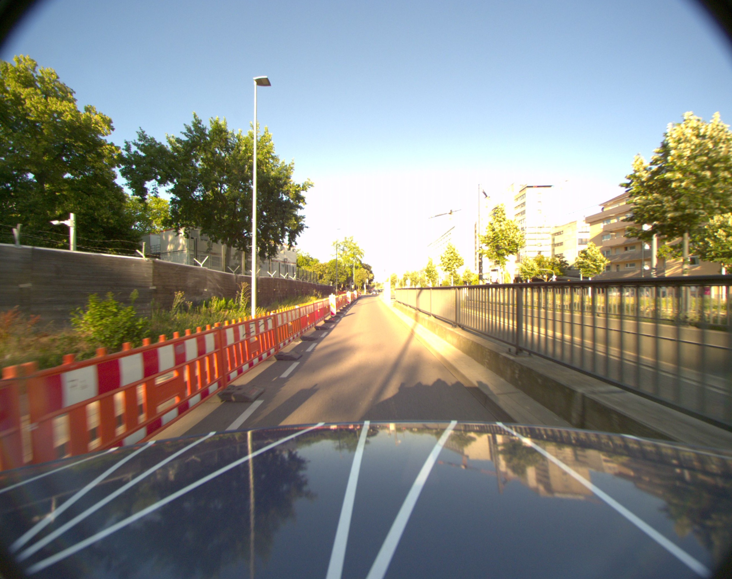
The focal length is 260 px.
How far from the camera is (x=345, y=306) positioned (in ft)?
76.1

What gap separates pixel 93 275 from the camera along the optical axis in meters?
6.48

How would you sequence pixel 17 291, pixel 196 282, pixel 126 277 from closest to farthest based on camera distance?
pixel 17 291, pixel 126 277, pixel 196 282

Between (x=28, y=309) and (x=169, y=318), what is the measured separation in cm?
272

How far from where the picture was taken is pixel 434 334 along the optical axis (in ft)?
23.7

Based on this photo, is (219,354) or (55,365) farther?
(55,365)

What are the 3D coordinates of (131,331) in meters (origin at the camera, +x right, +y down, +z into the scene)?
(-4.99, 0.82, 5.43)

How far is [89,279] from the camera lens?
6.42 metres

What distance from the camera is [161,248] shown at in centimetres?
3118

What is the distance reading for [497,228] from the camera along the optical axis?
53.8ft

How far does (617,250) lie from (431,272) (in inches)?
1386

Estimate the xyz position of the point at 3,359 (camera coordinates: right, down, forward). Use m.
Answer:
(-5.76, 1.06, 4.07)

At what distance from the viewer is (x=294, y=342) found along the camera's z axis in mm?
7473

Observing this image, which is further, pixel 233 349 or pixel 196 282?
pixel 196 282

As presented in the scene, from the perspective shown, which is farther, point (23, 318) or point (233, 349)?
point (23, 318)

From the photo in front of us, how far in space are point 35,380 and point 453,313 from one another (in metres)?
7.71

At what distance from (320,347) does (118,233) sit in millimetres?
34194

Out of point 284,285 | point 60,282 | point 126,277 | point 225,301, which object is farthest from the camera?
point 284,285

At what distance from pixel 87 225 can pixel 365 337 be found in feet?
105

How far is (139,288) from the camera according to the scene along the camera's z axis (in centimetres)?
729

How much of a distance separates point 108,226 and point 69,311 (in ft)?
93.5

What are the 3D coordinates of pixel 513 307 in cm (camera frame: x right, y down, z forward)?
(204, 21, 360)

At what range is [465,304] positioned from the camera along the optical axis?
5402mm
